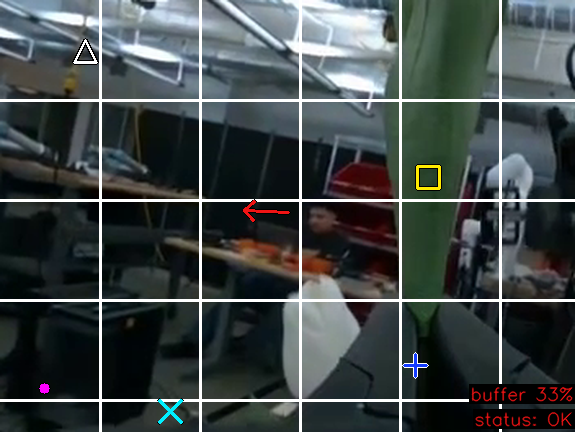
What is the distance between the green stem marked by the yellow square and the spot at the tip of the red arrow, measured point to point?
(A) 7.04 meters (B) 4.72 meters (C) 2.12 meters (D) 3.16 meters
B
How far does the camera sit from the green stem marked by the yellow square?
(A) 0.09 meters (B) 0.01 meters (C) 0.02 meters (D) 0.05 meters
A
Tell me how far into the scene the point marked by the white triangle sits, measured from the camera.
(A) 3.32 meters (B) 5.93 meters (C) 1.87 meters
B
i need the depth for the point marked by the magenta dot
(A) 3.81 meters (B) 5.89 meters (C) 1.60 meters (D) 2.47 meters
D
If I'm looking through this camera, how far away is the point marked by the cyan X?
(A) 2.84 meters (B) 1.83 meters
A
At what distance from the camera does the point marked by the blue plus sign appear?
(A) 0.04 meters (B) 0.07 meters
B
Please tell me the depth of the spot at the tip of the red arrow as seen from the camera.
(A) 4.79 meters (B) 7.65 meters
A
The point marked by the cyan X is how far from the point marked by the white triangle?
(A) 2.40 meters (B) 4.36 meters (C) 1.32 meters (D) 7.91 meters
B
